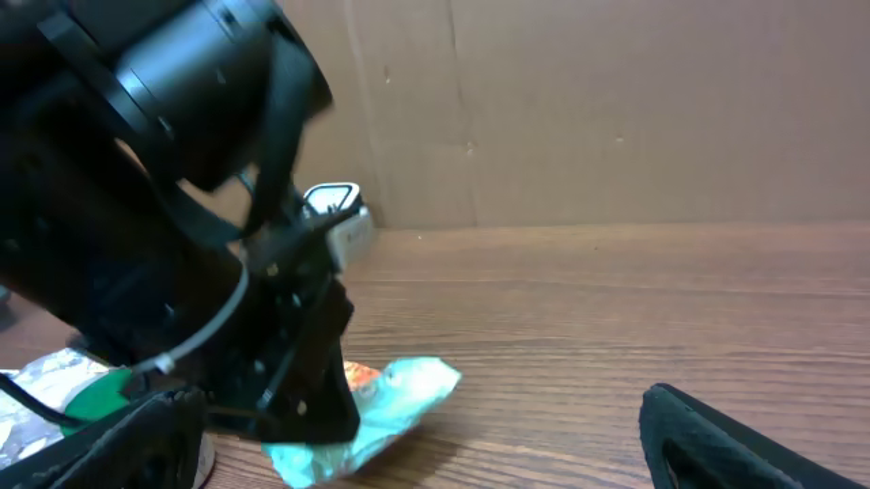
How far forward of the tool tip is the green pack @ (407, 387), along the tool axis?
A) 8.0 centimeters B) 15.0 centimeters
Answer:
B
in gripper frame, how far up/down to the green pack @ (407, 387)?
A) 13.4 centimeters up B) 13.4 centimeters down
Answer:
B
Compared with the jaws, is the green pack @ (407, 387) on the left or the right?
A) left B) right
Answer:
A
